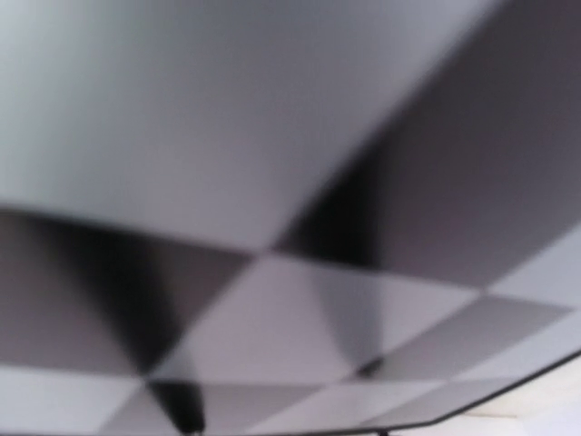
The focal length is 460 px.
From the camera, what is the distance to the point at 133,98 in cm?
2.3

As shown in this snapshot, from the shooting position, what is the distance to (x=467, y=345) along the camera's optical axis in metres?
0.07

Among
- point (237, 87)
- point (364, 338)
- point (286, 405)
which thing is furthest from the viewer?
point (286, 405)

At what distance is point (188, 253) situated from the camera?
3.6 centimetres

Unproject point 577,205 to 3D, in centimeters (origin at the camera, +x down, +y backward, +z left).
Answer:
(-0.1, -4.2, -2.9)

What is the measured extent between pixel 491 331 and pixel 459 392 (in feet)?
0.15

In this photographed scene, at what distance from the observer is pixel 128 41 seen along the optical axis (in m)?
0.02

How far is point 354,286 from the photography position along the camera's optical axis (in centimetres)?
4.6

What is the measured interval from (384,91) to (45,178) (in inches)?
0.83

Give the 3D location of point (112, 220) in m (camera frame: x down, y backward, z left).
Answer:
(0.000, -0.031, 0.012)

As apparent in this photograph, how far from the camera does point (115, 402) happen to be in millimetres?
66

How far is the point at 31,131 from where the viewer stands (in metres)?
0.02

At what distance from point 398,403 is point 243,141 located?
0.09 m

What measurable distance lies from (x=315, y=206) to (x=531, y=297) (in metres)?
0.04

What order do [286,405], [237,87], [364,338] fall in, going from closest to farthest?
[237,87] → [364,338] → [286,405]

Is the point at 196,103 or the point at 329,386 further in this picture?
the point at 329,386

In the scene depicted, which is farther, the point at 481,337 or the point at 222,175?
the point at 481,337

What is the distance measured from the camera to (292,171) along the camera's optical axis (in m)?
0.03

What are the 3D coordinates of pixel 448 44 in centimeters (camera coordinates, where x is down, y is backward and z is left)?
(-1.0, -2.4, -0.9)

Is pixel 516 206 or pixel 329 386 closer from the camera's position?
pixel 516 206

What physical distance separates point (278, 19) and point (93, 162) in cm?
1.4

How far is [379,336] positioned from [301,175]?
0.04 meters

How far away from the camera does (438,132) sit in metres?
0.03
